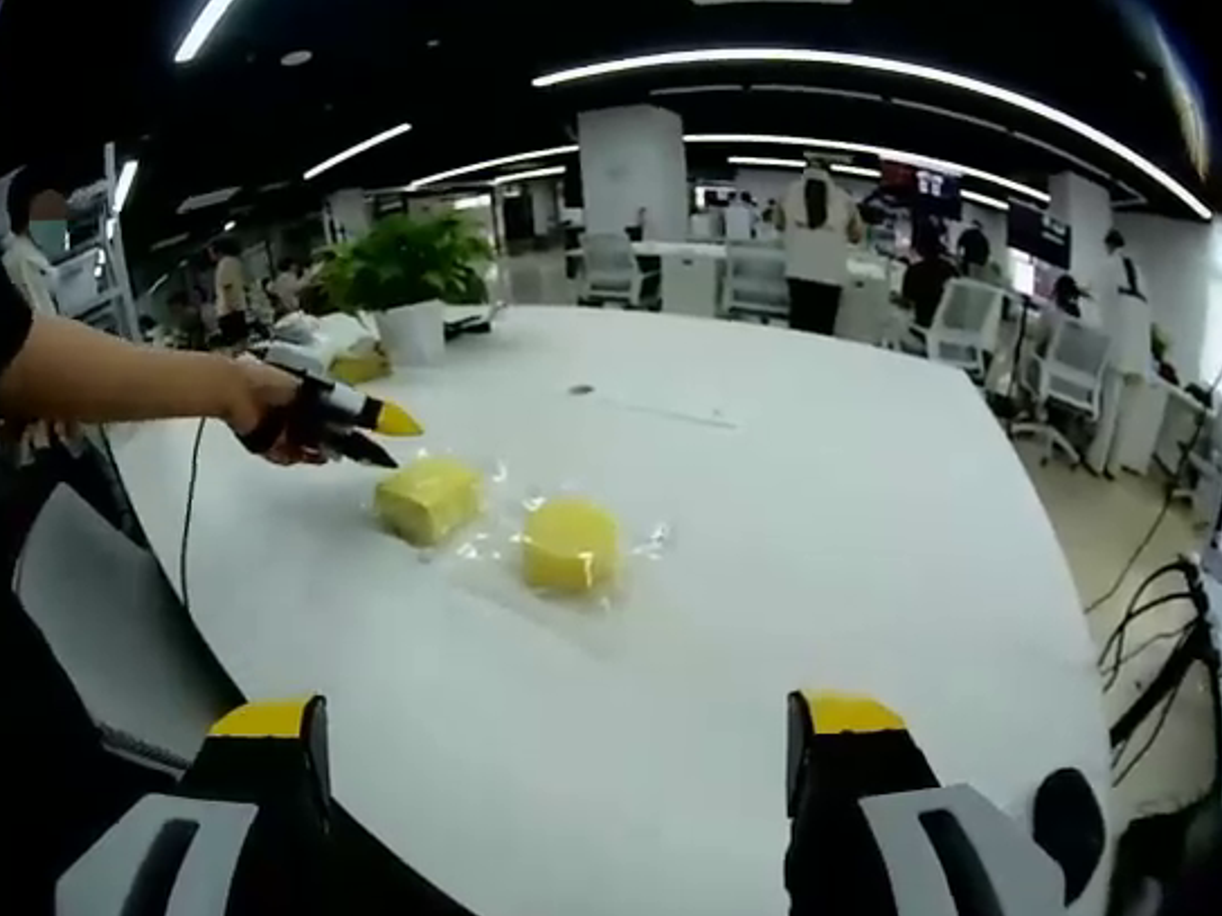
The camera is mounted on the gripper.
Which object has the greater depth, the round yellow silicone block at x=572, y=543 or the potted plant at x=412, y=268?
Probably the potted plant.

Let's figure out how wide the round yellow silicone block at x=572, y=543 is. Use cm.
roughly 7.4 centimetres

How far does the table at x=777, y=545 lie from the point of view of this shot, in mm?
375 millimetres from the camera.

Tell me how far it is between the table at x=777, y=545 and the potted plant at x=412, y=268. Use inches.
It's about 31.5 inches.

